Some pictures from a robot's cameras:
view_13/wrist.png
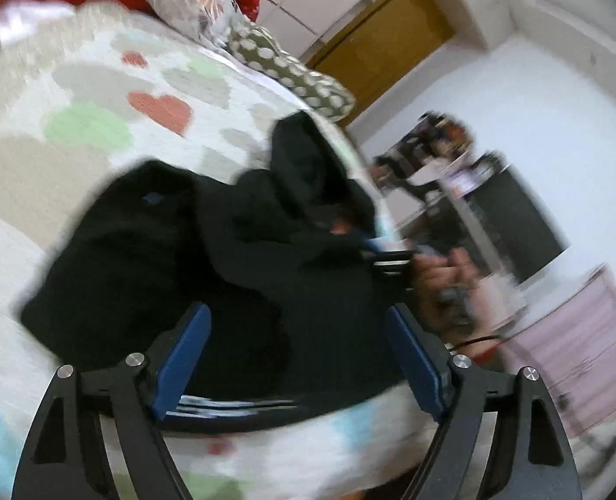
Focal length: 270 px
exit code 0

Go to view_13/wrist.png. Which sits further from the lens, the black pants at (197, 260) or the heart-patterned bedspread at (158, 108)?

the heart-patterned bedspread

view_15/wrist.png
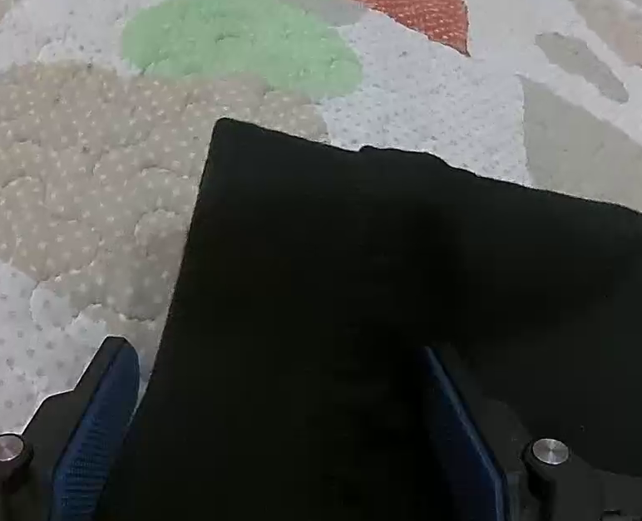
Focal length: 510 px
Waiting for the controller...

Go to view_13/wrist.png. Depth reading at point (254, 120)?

396 mm

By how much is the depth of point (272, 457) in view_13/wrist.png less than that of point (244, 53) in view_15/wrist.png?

45 mm

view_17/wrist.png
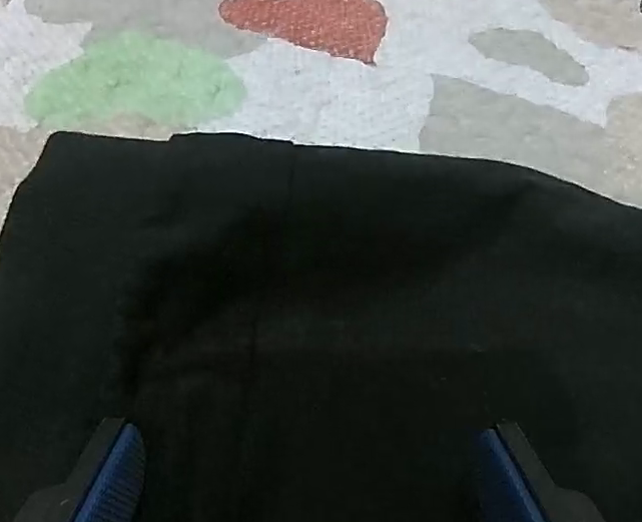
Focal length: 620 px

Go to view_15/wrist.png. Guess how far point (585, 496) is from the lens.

66 mm

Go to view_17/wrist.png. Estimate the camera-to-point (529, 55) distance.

316 mm

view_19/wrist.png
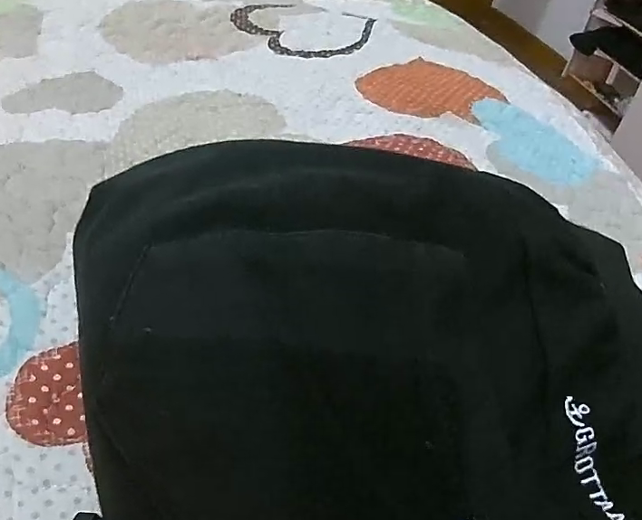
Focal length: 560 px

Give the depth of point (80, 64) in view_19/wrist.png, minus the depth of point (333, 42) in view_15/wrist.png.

118 mm

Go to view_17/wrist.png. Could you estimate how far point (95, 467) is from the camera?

95 mm

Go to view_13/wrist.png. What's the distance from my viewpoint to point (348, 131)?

3188 mm

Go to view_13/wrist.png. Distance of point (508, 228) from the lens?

1506 mm

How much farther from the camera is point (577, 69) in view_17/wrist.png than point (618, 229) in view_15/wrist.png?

157 mm

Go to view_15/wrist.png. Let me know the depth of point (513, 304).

146 mm

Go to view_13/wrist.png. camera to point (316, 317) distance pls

241 mm

